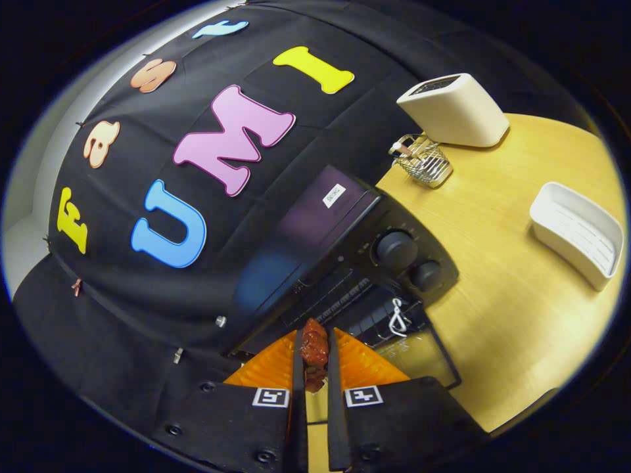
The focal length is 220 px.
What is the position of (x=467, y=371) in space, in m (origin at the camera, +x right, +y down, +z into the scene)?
(0.173, 0.171, 0.148)

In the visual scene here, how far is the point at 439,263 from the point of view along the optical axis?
19.8 cm

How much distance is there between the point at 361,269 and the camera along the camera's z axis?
0.634 feet

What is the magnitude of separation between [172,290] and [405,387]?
0.95 metres

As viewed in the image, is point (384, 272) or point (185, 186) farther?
point (185, 186)

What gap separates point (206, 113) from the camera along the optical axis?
21.61 inches

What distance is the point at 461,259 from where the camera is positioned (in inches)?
10.17

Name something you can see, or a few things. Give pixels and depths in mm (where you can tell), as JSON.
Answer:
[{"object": "white toaster", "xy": [455, 110], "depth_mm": 252}, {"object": "white tray", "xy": [576, 233]}, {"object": "black toaster oven", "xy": [340, 243], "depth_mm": 180}, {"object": "wire basket", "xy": [422, 161]}]

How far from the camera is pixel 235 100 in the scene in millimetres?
547

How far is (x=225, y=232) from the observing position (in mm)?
711

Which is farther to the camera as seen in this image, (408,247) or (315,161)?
(315,161)

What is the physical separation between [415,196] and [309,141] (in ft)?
1.33

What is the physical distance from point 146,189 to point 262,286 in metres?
0.70

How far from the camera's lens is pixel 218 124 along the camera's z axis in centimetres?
57.3

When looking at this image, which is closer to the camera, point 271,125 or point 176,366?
point 271,125

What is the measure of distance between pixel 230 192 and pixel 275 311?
22.68 inches

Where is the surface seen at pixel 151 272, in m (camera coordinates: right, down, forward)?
(-0.683, 0.165, 0.696)

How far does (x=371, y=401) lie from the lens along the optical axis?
0.05 meters
